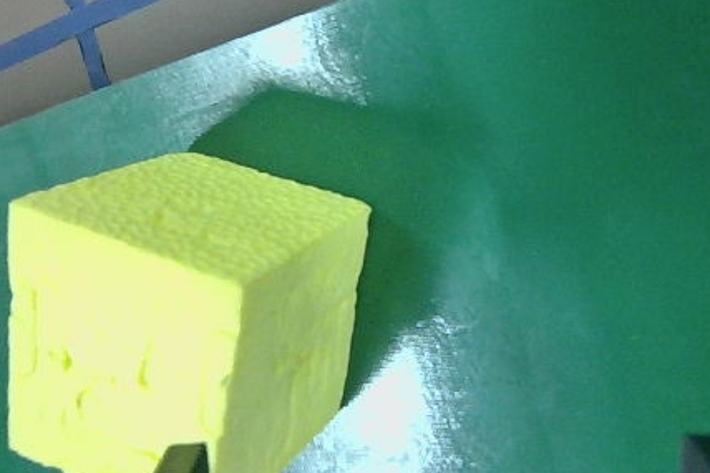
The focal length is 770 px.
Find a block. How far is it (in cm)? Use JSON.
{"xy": [186, 281], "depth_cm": 15.0}
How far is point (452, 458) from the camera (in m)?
0.20
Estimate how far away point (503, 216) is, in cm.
18.3
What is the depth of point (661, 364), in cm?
17.4
